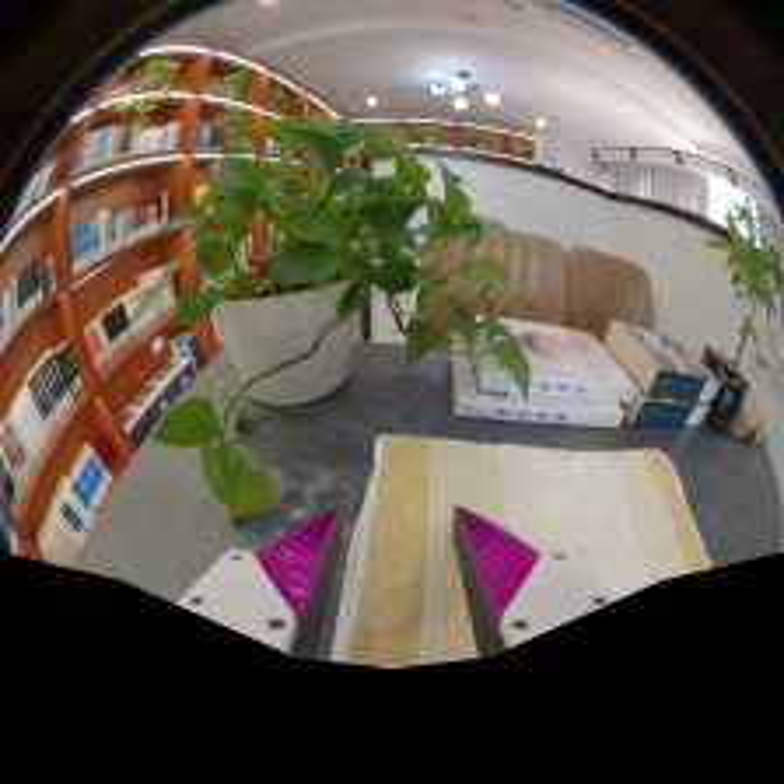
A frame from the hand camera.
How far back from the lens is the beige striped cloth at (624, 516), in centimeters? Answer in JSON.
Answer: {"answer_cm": 18.7}
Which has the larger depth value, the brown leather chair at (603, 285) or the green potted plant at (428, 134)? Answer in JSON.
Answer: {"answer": "green potted plant"}
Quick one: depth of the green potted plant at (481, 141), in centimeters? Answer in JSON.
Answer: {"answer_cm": 312.1}
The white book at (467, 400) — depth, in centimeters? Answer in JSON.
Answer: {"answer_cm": 30.3}
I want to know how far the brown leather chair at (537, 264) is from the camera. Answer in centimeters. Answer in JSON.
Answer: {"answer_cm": 69.9}
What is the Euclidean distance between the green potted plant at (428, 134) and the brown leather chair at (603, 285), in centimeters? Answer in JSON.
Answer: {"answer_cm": 405.5}
